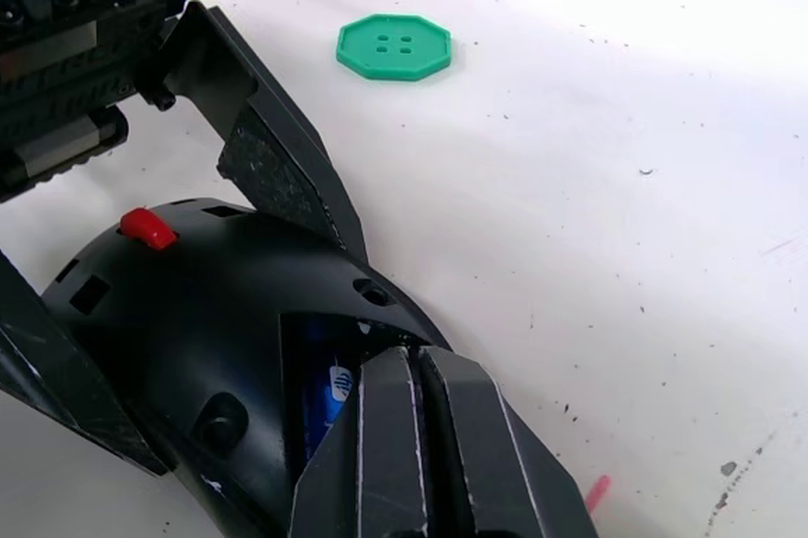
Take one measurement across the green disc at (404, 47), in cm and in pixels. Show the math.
Physical span ≈ 4.4 cm
Edge pixels: (338, 44), (450, 50)
Span in the image = √((450 - 338)² + (50 - 44)²) = 112 px
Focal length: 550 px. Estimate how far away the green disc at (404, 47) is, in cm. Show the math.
Depth = focal length · physical span / span in the image = 550 · 4.4 / 112 = 21.6 cm
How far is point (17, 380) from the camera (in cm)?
9.8
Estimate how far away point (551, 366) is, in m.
0.13
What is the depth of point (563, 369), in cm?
13.4
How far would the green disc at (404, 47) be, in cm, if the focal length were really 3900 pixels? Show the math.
Depth = focal length · physical span / span in the image = 3900 · 4.4 / 112 = 153.2 cm
